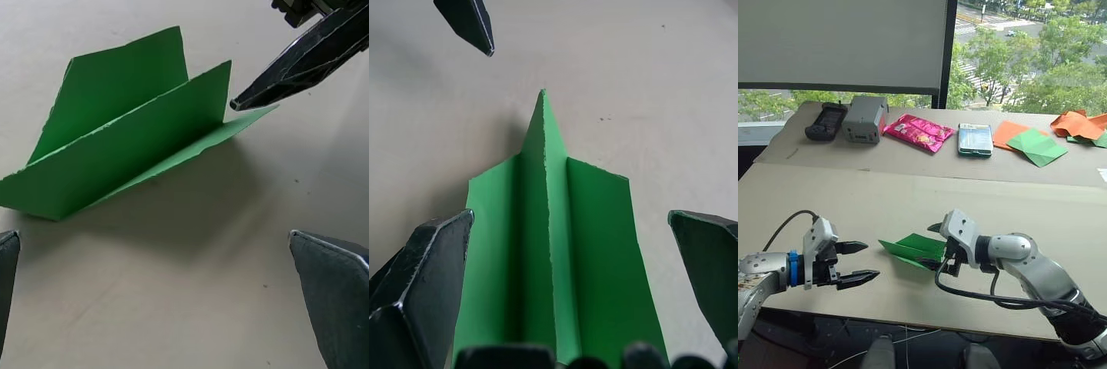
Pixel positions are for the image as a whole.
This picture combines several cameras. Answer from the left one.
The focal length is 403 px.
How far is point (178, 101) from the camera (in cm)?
18.0
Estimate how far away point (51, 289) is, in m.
0.149
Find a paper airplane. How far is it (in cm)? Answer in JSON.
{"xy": [125, 144], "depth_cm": 17.1}
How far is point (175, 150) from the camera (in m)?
0.201
